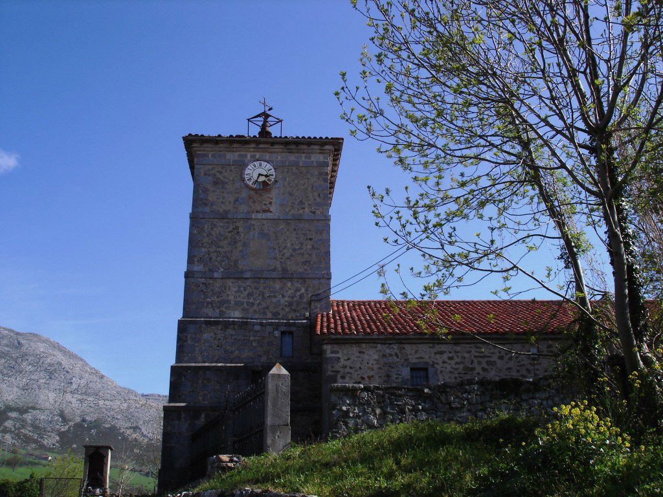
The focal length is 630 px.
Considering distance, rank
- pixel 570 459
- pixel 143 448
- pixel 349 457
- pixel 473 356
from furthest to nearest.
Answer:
pixel 143 448 > pixel 473 356 > pixel 349 457 > pixel 570 459

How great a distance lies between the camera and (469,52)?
9727mm

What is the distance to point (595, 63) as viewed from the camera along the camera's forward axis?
381 inches

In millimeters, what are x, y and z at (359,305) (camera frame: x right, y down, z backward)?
(884, 1840, -20359)

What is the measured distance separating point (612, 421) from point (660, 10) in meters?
5.55

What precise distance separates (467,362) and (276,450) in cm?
780

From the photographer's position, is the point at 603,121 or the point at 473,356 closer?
the point at 603,121

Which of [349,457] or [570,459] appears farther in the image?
[349,457]

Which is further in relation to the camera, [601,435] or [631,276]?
[631,276]

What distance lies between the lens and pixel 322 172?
20422 mm

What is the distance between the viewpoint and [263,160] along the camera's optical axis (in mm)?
20375

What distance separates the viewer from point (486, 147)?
9.94 m

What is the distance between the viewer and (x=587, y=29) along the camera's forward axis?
31.9ft

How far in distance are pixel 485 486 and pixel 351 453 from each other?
2.66m

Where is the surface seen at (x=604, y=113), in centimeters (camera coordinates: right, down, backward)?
(417, -206, -970)

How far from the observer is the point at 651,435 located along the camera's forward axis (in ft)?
27.1

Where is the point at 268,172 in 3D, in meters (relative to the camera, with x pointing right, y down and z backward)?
(-2.02, -2.43, -20.25)

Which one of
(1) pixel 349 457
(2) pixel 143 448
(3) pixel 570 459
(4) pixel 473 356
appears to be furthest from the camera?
(2) pixel 143 448

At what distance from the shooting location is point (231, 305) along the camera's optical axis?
1881 centimetres

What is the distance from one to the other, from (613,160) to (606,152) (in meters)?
0.48

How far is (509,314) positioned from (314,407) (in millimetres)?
6599

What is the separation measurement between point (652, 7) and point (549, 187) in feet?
11.1

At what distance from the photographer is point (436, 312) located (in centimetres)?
1012
